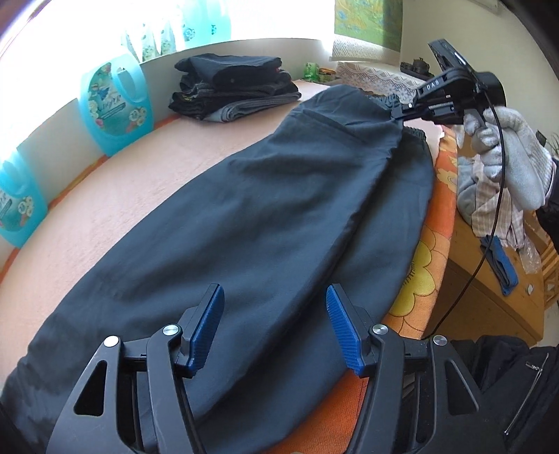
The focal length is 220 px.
depth of the spot at 409,333 ... 0.121 meters
depth at the spot at 245,60 ... 0.366 meters
the spot at 244,248 camera range ... 0.160 meters
distance from camera to the spot at 109,175 ... 0.296 meters
the spot at 327,278 depth (from camera) ... 0.142 meters
estimated depth of the spot at 393,70 ... 0.819 meters
